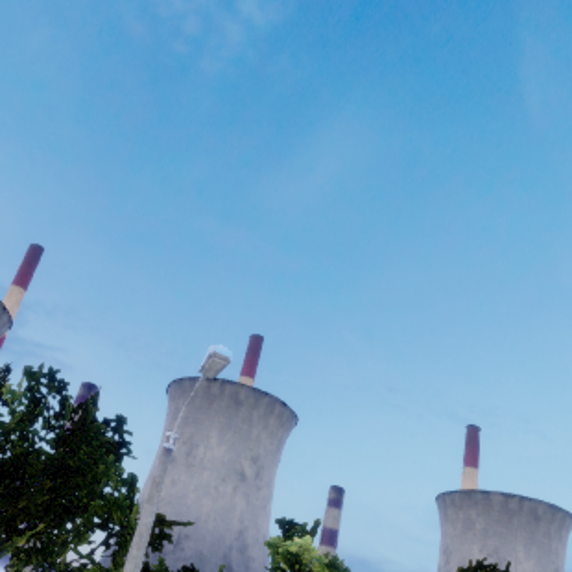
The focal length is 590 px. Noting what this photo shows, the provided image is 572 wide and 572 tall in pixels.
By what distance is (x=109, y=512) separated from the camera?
1460cm

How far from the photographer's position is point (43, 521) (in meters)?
16.0

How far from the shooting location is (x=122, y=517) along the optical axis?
1432cm

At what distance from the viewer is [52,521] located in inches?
626

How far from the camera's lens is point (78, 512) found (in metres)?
16.0

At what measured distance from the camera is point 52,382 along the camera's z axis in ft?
51.4

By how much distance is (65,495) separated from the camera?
638 inches

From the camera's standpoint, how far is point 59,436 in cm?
1552

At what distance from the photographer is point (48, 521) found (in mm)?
16117
